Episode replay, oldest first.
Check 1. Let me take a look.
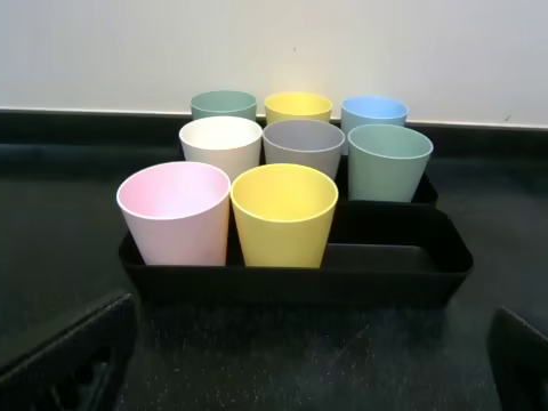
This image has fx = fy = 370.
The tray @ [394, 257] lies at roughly 32 cm from the camera.
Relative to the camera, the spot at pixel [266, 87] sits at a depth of 46 cm.
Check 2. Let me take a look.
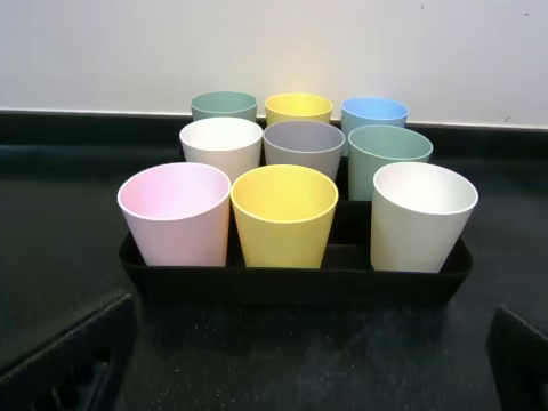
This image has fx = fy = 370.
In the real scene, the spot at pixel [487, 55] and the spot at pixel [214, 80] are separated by 33 cm, point to point.
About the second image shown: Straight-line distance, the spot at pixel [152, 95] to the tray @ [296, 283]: 33 cm.
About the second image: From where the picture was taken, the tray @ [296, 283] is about 26 cm away.
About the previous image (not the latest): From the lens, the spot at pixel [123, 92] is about 47 cm away.
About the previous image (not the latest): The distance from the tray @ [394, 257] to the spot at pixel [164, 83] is 34 cm.
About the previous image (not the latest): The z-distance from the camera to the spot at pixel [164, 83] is 46 cm.
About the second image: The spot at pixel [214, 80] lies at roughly 46 cm from the camera.
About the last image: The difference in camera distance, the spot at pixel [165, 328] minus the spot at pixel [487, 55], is -17 cm.
